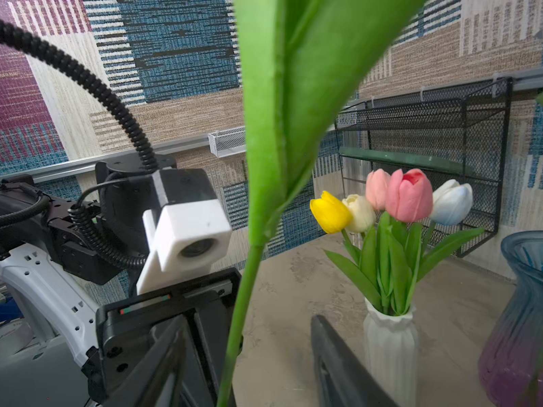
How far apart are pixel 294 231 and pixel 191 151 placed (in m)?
0.442

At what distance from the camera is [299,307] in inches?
21.76

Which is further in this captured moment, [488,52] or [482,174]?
[482,174]

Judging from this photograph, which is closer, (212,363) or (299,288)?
(212,363)

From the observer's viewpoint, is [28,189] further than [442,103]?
No

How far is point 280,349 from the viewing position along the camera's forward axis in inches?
18.23

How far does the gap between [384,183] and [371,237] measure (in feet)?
0.190

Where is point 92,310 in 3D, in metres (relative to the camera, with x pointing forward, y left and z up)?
(0.336, 0.283, -0.158)

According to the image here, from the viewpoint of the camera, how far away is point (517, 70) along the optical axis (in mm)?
461

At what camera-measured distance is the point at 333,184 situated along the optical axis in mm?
875

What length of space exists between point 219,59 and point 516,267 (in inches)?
26.81

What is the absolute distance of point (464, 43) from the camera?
511 mm

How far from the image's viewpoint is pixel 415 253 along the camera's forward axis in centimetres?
25.5

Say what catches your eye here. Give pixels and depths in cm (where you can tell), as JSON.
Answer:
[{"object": "blue-purple glass vase", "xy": [540, 317]}, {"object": "long green stem", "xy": [241, 317]}, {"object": "small white vase", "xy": [389, 338], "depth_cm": 28.4}]

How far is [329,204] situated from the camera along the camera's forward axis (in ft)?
0.837

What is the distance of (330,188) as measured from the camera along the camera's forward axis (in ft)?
2.868

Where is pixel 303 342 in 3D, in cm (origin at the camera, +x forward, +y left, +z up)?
(47.1, -6.1, -25.9)

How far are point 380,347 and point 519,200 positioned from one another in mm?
464
